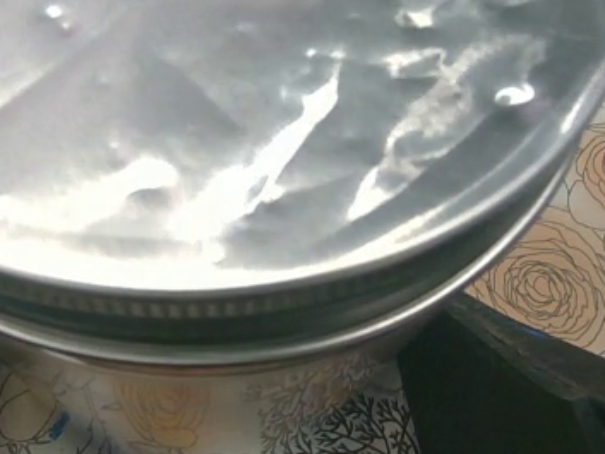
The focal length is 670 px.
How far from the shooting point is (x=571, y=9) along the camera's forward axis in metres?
0.064

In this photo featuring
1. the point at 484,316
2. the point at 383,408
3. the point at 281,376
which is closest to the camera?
the point at 281,376

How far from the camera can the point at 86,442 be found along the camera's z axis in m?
0.132

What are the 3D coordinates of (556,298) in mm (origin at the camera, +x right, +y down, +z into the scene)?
(56, 16, 159)

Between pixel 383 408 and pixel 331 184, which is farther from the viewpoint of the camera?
pixel 383 408

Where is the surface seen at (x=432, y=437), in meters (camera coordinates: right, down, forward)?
(0.022, 0.037, 0.124)

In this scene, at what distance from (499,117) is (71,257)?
0.123 ft

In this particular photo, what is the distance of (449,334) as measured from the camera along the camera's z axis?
0.378 feet

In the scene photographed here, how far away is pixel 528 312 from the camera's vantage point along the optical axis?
15.7cm

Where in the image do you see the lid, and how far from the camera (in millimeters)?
(184, 38), 59 millimeters

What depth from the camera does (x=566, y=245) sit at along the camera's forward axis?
0.542 ft

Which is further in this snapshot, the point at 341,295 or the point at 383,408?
the point at 383,408

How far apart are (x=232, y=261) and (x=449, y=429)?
77 millimetres

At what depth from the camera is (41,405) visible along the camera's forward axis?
13.3 cm

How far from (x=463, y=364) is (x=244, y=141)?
2.67 inches

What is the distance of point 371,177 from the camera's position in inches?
2.21

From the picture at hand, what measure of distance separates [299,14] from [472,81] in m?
0.016

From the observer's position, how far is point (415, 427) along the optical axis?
13.4cm
